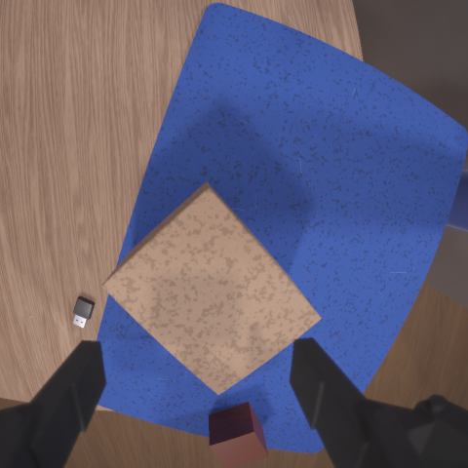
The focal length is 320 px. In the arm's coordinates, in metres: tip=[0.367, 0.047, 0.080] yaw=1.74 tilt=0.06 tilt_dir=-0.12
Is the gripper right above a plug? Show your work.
Plug: pixel (83, 311)
Where the gripper would land: (199, 272)
Error right in the image ≈ -0.112 m
Error up in the image ≈ -0.070 m
Image right, in the arm's axes = (cos(yaw), sin(yaw)) = (cos(1.74), sin(1.74)) = (-0.168, 0.986)
Image up, in the arm's axes = (-sin(yaw), cos(yaw)) = (-0.986, -0.168)
Move = error right * image right + error up * image up = -0.112 * (-0.168, 0.986) + (-0.070) * (-0.986, -0.168) = (0.088, -0.099) m
Target = tip + move = (0.367, 0.047) + (0.088, -0.099) = (0.455, -0.052) m
Length of the move = sqrt(0.088^2 + (-0.099)^2) = 0.132 m
Lined up (within 0.02 m)? 0.132 >= 0.02, so no
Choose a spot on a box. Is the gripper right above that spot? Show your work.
Box: pixel (211, 292)
Where the gripper would land: (199, 272)
Error right in the image ≈ 0.007 m
Error up in the image ≈ -0.013 m
Image right, in the arm's axes = (cos(yaw), sin(yaw)) = (cos(1.74), sin(1.74)) = (-0.168, 0.986)
Image up, in the arm's axes = (-sin(yaw), cos(yaw)) = (-0.986, -0.168)
Move = error right * image right + error up * image up = 0.007 * (-0.168, 0.986) + (-0.013) * (-0.986, -0.168) = (0.012, 0.009) m
Target = tip + move = (0.367, 0.047) + (0.012, 0.009) = (0.379, 0.056) m
Length of the move = sqrt(0.012^2 + 0.009^2) = 0.015 m
Lined up (within 0.02 m)? 0.015 < 0.02, so yes
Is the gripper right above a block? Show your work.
Block: pixel (237, 436)
Where the gripper would land: (199, 272)
Error right in the image ≈ 0.036 m
Error up in the image ≈ -0.189 m
Image right, in the arm's axes = (cos(yaw), sin(yaw)) = (cos(1.74), sin(1.74)) = (-0.168, 0.986)
Image up, in the arm's axes = (-sin(yaw), cos(yaw)) = (-0.986, -0.168)
Move = error right * image right + error up * image up = 0.036 * (-0.168, 0.986) + (-0.189) * (-0.986, -0.168) = (0.180, 0.067) m
Target = tip + move = (0.367, 0.047) + (0.180, 0.067) = (0.547, 0.114) m
Length of the move = sqrt(0.180^2 + 0.067^2) = 0.192 m
Lined up (within 0.02 m)? 0.192 >= 0.02, so no
